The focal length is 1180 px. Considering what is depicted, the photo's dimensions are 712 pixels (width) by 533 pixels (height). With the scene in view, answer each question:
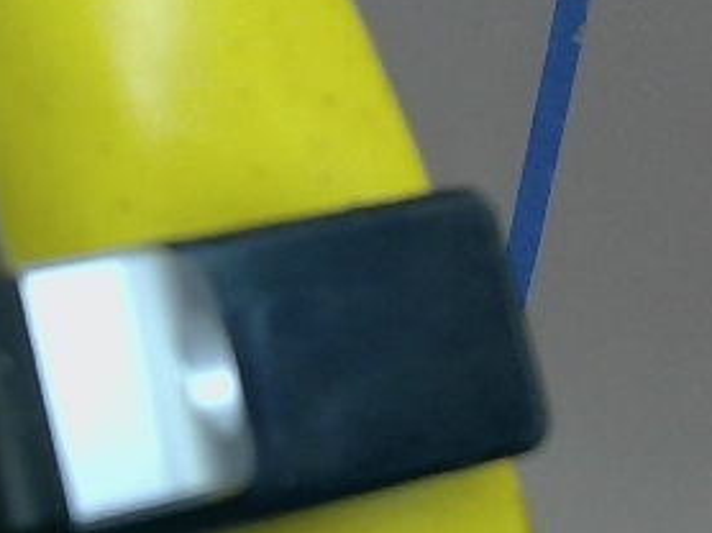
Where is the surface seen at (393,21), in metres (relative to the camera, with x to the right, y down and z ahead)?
(0.011, -0.078, 0.384)

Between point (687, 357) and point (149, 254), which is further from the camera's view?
point (687, 357)

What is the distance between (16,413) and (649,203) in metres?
0.302

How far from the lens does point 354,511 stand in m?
0.097

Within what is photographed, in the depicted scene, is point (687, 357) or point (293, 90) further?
point (687, 357)

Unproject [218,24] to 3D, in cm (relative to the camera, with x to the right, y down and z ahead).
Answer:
(-1.1, -2.0, 9.9)

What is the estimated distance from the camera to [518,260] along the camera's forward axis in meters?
0.377

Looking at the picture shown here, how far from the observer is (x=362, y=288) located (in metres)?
0.091

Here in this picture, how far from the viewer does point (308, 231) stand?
0.293 ft

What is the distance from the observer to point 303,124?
100mm

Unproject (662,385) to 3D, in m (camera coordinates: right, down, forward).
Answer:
(0.093, 0.037, 0.364)

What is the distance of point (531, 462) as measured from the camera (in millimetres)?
383

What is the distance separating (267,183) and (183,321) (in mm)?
18

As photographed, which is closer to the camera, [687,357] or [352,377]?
[352,377]

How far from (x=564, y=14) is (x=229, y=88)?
0.281 m

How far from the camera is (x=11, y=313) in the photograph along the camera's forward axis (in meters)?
0.083

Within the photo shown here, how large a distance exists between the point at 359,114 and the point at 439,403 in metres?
0.028

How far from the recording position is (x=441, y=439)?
0.298 ft

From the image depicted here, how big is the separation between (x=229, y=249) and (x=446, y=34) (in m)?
0.302

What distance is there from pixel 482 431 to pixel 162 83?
0.038 m

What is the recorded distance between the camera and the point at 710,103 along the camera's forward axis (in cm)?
35.1
